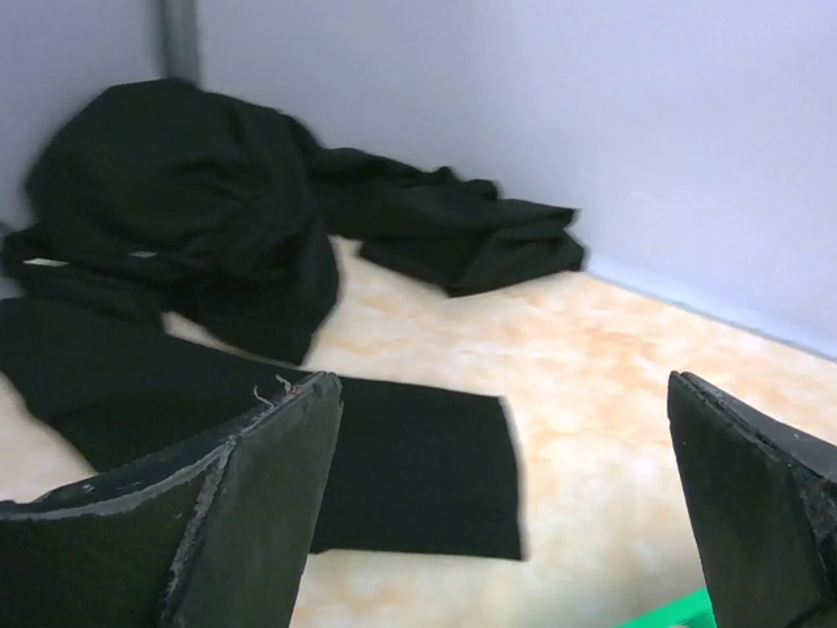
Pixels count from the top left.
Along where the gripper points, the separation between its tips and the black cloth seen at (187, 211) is 23.9 cm.
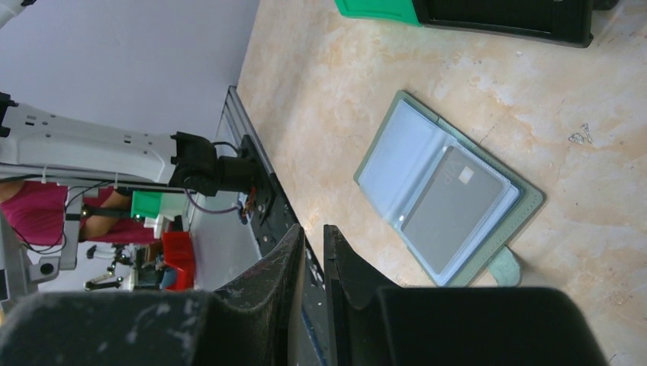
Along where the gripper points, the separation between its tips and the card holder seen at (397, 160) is 12.5 cm.
